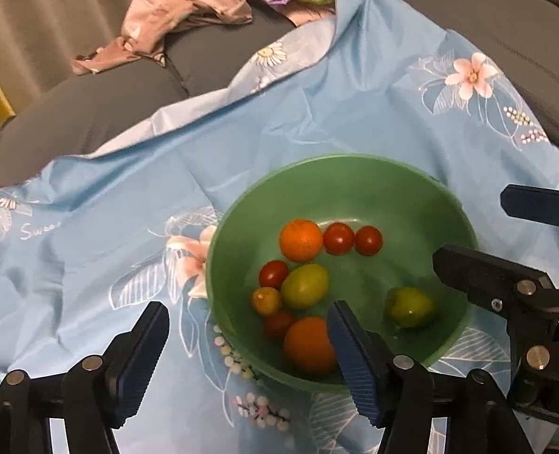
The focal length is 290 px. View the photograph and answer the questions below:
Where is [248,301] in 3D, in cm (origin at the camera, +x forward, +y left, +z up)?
(25.0, 2.7, -6.6)

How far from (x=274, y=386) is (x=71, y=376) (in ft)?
0.529

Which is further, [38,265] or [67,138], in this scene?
[67,138]

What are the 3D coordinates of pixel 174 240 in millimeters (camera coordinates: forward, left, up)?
(289, 111, -14)

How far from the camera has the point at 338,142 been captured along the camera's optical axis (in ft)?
1.347

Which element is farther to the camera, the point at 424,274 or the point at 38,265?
the point at 38,265

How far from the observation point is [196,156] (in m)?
0.440

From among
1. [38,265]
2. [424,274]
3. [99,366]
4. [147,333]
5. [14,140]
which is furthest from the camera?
[14,140]

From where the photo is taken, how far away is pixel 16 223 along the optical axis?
372 mm

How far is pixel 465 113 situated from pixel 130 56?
0.629 meters

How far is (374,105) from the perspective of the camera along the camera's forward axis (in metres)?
0.478

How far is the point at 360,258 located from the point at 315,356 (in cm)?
11.7

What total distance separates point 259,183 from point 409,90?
408 millimetres

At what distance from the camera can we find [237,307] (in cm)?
22.8

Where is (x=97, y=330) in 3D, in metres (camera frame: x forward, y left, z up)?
(0.253, 0.194, -0.113)

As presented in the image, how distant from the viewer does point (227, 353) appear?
0.204m

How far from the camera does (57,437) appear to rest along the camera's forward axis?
0.178 metres

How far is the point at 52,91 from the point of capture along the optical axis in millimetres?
421

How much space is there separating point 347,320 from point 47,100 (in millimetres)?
646

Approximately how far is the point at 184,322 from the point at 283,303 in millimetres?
101

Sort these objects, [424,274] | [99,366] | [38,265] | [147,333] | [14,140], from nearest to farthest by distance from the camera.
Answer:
[99,366] → [147,333] → [424,274] → [38,265] → [14,140]

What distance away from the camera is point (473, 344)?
0.636 ft

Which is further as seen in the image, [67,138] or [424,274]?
[67,138]
